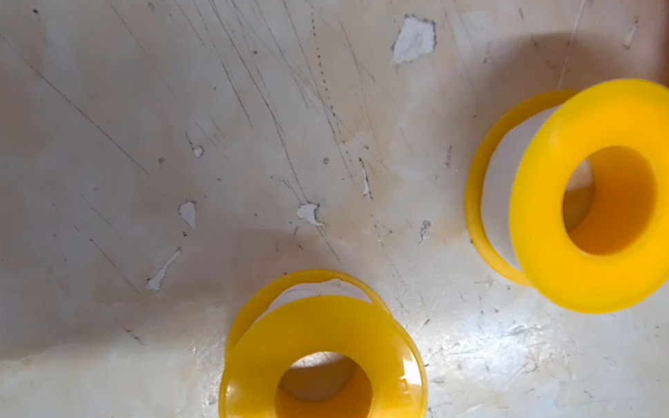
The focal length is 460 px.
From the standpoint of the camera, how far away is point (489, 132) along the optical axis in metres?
0.145

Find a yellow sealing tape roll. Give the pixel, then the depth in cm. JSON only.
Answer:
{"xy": [323, 414], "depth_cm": 13.5}

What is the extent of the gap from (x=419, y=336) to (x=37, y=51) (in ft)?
0.444

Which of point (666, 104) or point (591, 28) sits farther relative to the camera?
point (591, 28)

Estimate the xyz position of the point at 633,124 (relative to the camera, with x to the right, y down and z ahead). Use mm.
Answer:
(74, -19, 126)

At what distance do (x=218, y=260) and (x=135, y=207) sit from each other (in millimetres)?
28

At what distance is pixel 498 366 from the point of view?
6.11 inches

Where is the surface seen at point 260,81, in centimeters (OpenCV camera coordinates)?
(-2.1, -3.3, 13.2)

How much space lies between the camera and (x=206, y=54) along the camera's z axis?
12.8cm

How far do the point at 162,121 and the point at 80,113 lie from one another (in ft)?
0.073

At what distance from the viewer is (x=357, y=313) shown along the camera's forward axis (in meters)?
0.119

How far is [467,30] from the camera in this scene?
0.140 meters

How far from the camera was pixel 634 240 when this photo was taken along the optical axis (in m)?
0.131

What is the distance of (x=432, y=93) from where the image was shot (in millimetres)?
141

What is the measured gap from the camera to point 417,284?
0.147 metres

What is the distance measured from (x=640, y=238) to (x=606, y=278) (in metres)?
0.013
